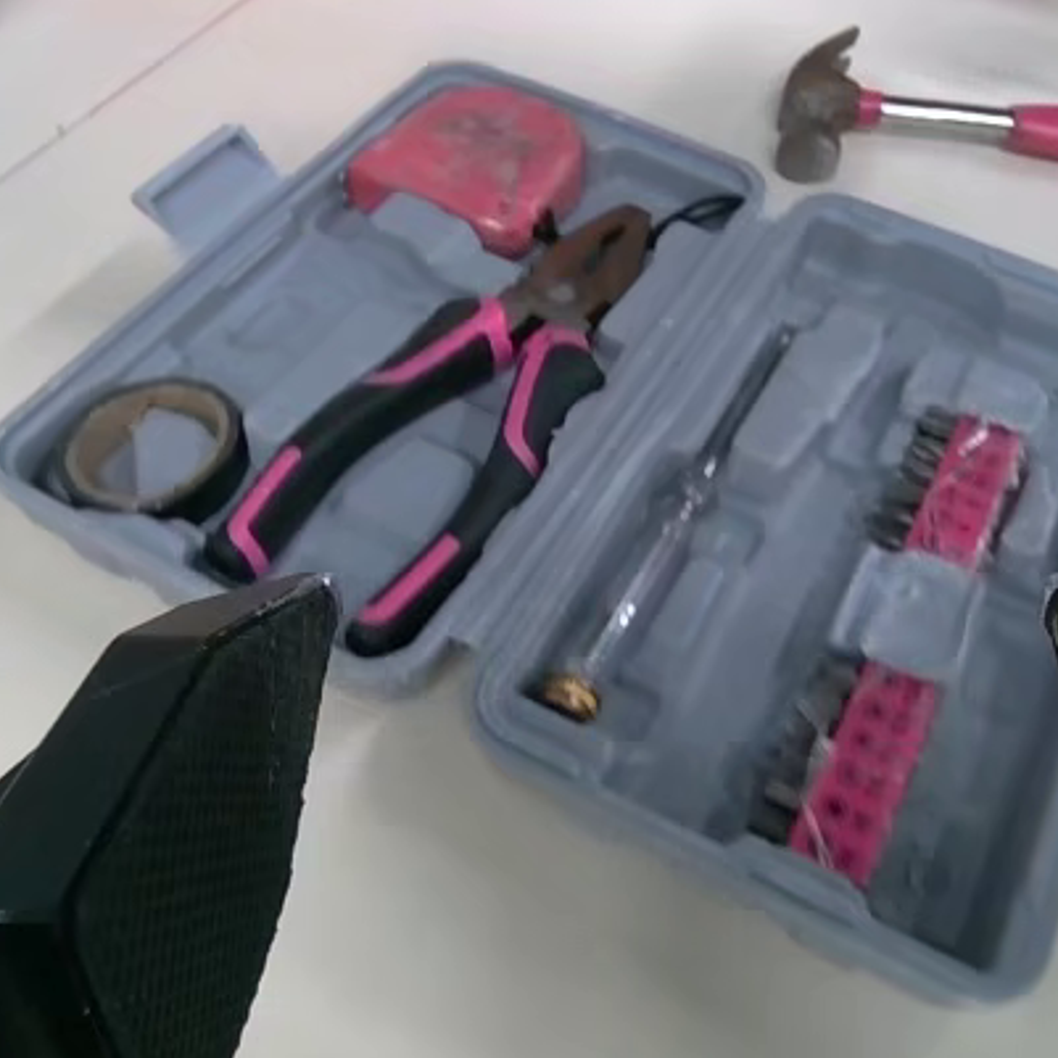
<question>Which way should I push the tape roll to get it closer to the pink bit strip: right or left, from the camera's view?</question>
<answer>right</answer>
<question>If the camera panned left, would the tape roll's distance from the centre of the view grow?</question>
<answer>no</answer>
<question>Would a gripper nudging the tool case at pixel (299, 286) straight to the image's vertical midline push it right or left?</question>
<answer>right</answer>
